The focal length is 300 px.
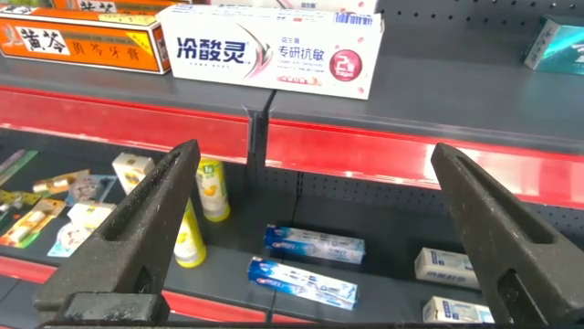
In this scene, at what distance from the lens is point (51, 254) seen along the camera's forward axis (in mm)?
628

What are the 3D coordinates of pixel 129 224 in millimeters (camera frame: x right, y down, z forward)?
(-46, 16, 85)

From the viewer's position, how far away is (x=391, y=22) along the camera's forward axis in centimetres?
45.1

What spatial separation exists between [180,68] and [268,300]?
451mm

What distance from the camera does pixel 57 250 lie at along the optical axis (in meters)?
0.637

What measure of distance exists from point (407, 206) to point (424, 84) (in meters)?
0.488

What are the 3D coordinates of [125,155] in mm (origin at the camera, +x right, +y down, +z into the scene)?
(-359, -27, 645)

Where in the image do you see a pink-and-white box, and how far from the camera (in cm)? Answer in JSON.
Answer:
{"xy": [273, 50], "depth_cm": 27.0}

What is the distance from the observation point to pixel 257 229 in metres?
0.687

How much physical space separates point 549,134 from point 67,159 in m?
1.054

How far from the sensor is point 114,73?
0.307 m

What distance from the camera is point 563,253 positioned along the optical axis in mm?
74

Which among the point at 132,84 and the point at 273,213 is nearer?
the point at 132,84

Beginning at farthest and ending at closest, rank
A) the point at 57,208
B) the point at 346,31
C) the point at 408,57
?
the point at 57,208, the point at 408,57, the point at 346,31

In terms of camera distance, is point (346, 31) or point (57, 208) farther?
point (57, 208)

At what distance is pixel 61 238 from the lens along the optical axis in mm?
660

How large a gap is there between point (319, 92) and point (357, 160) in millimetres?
76

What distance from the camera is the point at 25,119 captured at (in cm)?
29.8
